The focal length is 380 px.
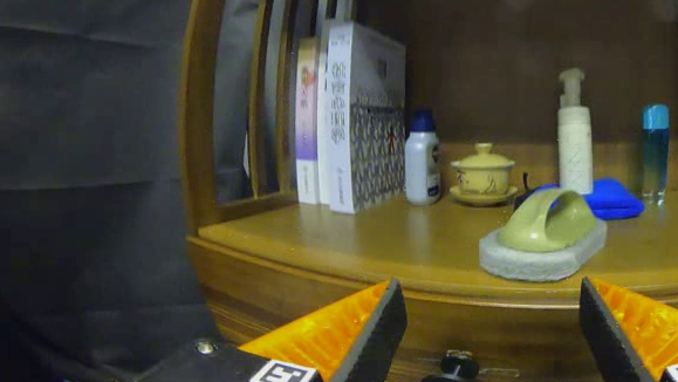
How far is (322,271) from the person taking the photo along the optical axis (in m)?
0.30

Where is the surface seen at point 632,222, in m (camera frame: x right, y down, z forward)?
(0.285, 0.050, 0.303)

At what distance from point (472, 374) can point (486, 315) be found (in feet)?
0.18

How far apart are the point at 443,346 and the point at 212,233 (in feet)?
0.79

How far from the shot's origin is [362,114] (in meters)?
0.45

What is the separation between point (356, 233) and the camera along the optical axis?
37.6cm

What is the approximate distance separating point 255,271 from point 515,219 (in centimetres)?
22.1

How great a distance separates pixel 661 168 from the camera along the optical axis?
34.2cm

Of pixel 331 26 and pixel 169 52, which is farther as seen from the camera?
pixel 169 52

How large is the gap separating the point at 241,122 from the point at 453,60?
24.97 inches

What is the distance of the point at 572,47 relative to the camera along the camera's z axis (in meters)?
0.44

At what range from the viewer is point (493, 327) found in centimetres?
22.8

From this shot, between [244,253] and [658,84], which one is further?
[658,84]

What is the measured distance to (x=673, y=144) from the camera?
38.9cm

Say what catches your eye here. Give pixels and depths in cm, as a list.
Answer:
- blue cloth (609,198): 33.6 cm
- white pump bottle (574,136): 40.0 cm
- green handle (543,234): 22.6 cm
- countertop stand boxes (356,118): 44.3 cm
- lidded yellow cup (481,175): 43.3 cm
- small white bottle (422,159): 46.3 cm

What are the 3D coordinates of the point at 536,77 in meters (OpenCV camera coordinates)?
(0.281, -0.187, 0.477)

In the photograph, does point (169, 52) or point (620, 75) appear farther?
point (169, 52)

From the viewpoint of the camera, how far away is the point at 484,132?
0.54m
